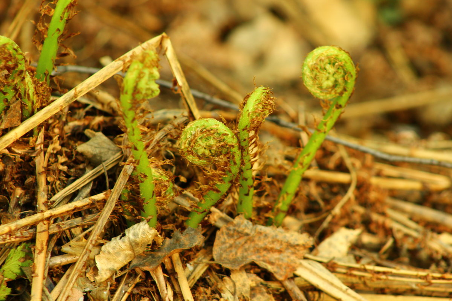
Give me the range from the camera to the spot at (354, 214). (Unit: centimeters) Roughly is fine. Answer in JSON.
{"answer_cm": 33}
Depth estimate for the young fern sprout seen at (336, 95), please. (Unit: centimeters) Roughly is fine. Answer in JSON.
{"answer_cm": 26}
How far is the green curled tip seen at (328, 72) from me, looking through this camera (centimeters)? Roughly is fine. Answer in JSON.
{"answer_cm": 25}
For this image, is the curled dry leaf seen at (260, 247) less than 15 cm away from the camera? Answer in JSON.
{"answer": false}
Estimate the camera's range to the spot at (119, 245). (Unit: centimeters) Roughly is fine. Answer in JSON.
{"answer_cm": 24}
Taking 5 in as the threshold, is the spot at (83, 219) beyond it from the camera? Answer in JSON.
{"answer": true}
